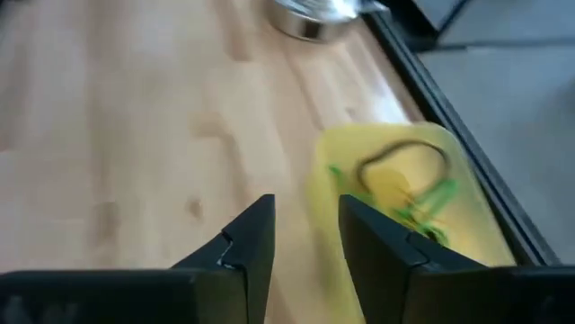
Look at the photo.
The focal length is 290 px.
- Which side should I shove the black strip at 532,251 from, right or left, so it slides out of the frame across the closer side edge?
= left
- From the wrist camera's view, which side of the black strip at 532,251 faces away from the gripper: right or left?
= right
